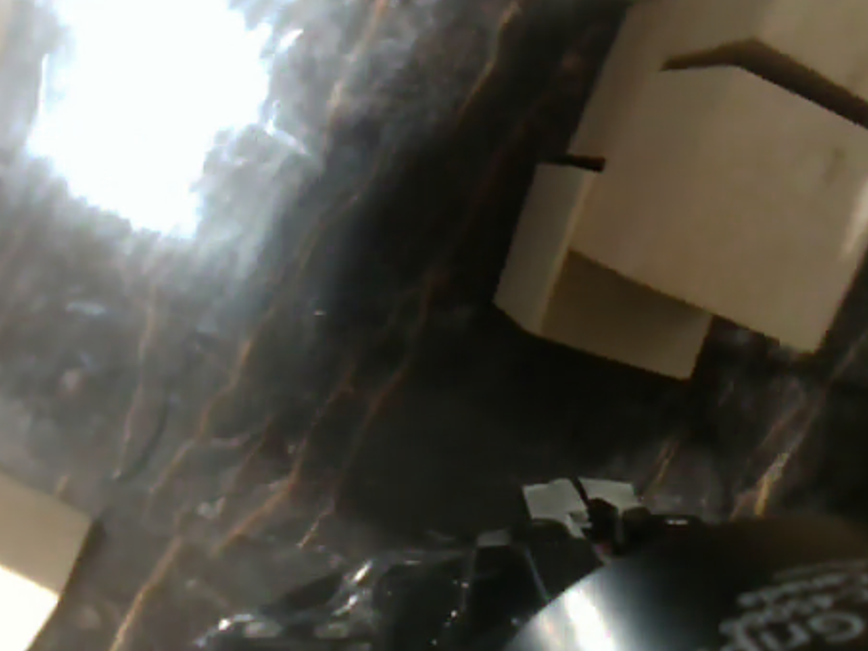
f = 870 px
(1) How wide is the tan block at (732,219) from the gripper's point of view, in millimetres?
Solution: 65
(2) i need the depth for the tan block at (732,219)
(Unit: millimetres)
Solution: 192
